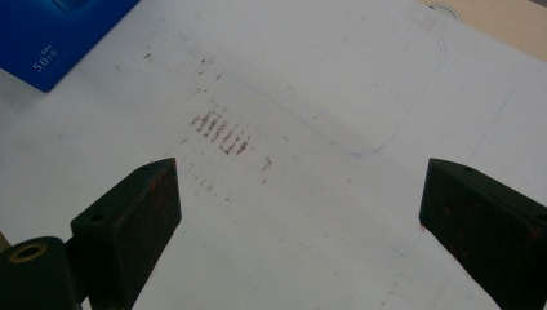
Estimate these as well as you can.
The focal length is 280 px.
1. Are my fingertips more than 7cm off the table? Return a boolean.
True
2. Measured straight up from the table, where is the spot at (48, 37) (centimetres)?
4.7cm
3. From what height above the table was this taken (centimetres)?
27.0cm
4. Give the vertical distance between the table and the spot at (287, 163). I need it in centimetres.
0.0cm
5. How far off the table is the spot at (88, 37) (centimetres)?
1.7cm
